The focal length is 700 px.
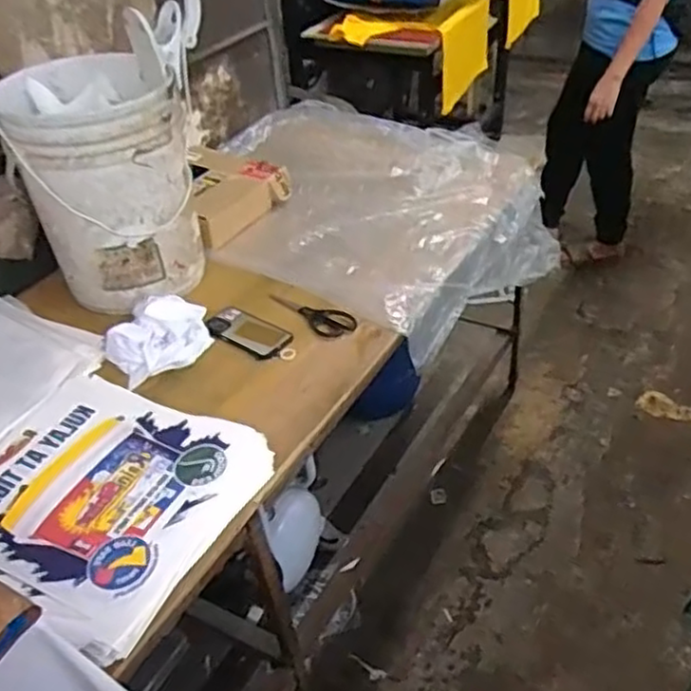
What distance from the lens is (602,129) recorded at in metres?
2.492

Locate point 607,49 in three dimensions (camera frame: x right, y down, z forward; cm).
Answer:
(79.4, -89.1, 215.9)

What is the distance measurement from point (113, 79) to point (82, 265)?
368 mm

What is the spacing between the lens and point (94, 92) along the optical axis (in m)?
1.357

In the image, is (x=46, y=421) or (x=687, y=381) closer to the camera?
(x=46, y=421)

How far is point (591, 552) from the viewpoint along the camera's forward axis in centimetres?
171.6

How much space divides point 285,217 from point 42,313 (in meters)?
0.545

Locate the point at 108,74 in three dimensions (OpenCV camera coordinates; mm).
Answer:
(-442, -504, 1343)

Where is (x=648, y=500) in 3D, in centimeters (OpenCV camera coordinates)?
(79.4, 40.7, 180.2)

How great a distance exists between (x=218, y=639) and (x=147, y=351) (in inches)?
29.54

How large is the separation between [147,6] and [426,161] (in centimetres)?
71.5

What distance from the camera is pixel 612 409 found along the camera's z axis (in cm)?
205.2

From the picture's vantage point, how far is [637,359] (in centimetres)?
223.7

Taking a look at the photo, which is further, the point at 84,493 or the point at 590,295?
the point at 590,295

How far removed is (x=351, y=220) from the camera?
1.525 metres

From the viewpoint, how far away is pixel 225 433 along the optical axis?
1006 millimetres

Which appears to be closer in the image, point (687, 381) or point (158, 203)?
point (158, 203)

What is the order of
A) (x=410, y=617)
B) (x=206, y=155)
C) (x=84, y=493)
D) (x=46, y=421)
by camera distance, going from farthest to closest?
(x=206, y=155), (x=410, y=617), (x=46, y=421), (x=84, y=493)

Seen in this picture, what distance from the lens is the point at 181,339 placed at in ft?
3.962

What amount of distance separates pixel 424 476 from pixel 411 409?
266mm

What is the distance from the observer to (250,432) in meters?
1.016

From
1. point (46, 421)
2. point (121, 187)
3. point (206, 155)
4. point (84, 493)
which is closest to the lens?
point (84, 493)

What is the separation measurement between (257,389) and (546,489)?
3.428ft
